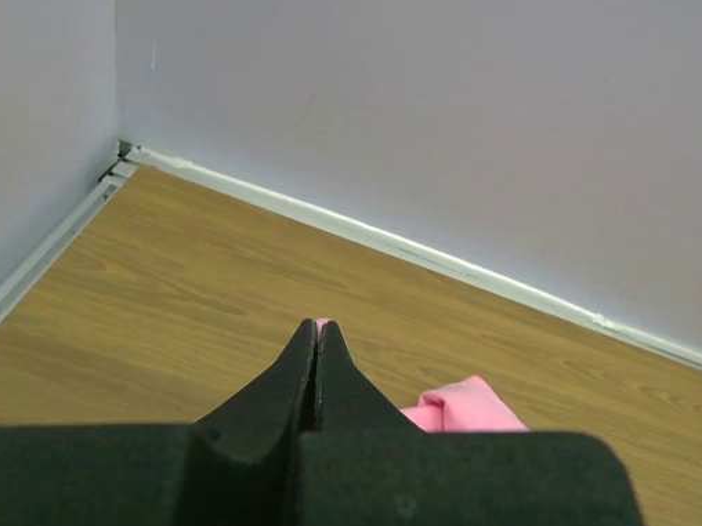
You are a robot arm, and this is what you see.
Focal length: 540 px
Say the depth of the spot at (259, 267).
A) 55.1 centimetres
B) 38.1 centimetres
A

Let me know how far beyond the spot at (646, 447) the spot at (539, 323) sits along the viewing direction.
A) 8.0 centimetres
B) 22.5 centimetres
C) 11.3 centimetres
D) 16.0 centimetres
A

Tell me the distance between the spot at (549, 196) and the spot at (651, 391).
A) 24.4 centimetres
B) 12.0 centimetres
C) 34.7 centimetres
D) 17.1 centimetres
A

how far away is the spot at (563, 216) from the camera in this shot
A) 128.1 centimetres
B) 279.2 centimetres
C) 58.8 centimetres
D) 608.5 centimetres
C

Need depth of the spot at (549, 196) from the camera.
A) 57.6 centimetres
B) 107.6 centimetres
A

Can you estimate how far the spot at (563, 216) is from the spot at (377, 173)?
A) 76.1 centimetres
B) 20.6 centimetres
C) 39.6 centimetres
B

